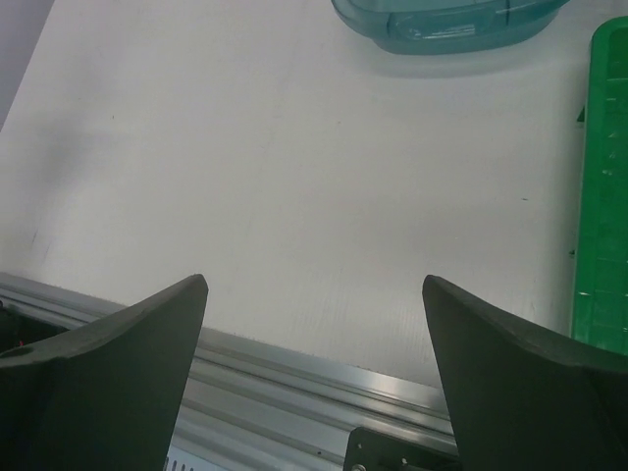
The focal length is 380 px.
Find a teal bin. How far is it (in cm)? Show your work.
Pixel: (404, 26)
Opposite edges: (351, 27), (544, 27)
Size in pixels = 544 - 351 = 193 px
Physical size ≈ 18.7 cm
Distance = focal length × physical size / size in pixels = 380 × 18.7 / 193 = 36.8 cm
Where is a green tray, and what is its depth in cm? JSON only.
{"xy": [601, 296], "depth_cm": 29.3}
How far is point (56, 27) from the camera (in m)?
0.753
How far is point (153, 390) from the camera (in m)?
0.102
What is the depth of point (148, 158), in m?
0.551
